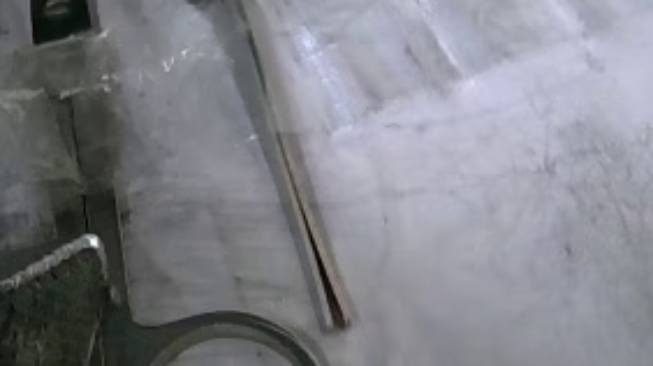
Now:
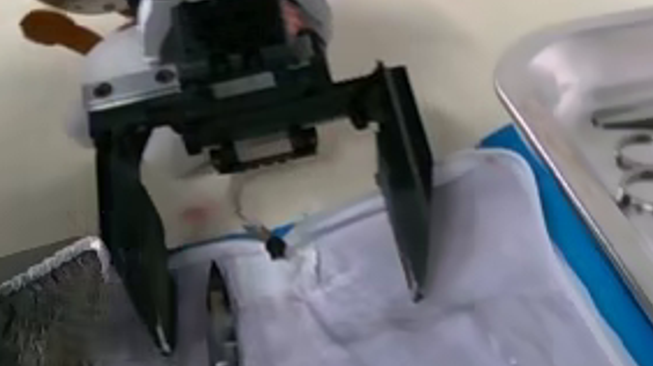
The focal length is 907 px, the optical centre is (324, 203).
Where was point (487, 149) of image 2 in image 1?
out of view
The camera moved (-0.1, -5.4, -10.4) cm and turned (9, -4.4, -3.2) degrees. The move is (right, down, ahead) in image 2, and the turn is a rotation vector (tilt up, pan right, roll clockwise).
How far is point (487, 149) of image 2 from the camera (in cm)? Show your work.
In image 1: out of view, so can't triangulate
Depth ≈ 31.5 cm
